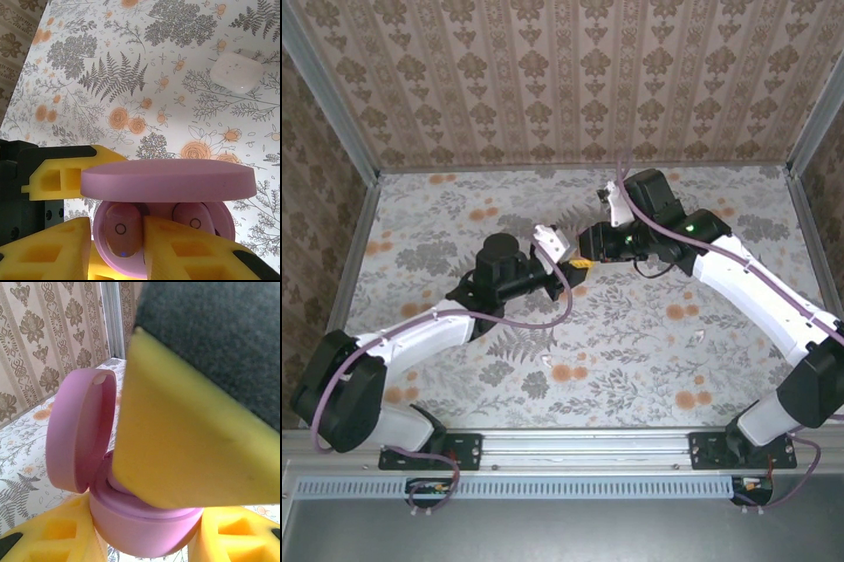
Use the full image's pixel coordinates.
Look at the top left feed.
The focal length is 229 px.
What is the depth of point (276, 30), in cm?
29.1
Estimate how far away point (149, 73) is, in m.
0.385
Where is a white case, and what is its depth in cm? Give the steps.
Position in the image: (237, 71)
Opposite edges: (214, 64), (259, 82)
Size in pixels = sqrt((259 - 214)^2 + (82 - 64)^2) = 48 px
Actual size ≈ 5.9 cm
Depth = focal length * actual size / size in pixels = 229 * 5.9 / 48 = 28.1 cm
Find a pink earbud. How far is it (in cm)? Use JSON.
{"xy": [119, 224], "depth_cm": 8.4}
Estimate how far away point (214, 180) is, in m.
0.061
